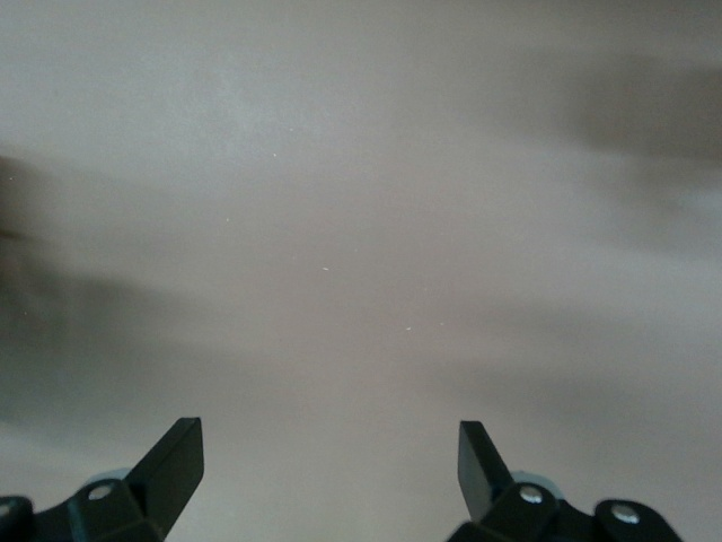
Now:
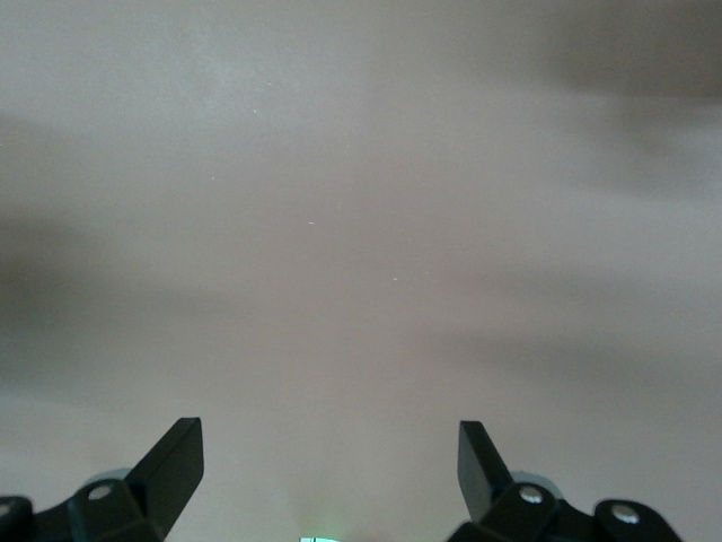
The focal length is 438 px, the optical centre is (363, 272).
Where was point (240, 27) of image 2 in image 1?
[265, 74]
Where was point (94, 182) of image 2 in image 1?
[105, 218]
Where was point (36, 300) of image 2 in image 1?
[34, 336]
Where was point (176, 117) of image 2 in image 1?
[195, 158]
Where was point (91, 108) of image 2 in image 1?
[109, 146]
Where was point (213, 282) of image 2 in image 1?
[221, 325]
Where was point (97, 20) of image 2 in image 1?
[123, 62]
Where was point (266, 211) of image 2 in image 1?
[280, 255]
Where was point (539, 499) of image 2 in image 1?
on the gripper
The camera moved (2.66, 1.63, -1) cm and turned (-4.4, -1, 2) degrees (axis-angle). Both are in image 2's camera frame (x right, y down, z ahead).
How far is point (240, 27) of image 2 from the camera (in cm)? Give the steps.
In image 1: (265, 74)
Lens distortion: small
Without the rotation = (265, 74) rotated by (4.4, 1, -2) degrees = (262, 36)
Disparity in x = 262 - 240 = 22 px
Pixels from centre = 262 - 363 = -101 px
Depth = (focal length * move right - pixels from centre * move ahead) / disparity = (438 * 2.66 - (-101) * (-1)) / 22 = (1165.08 - 101) / 22 = 1064.08 / 22 = 48.4 cm
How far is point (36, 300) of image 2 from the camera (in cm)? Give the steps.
In image 1: (34, 336)
Lens distortion: small
Without the rotation = (34, 336) rotated by (4.4, 1, -2) degrees = (50, 312)
Disparity in x = 50 - 36 = 14 px
Pixels from centre = 50 - 363 = -313 px
Depth = (focal length * move right - pixels from centre * move ahead) / disparity = (438 * 2.66 - (-313) * (-1)) / 14 = (1165.08 - 313) / 14 = 852.08 / 14 = 60.9 cm
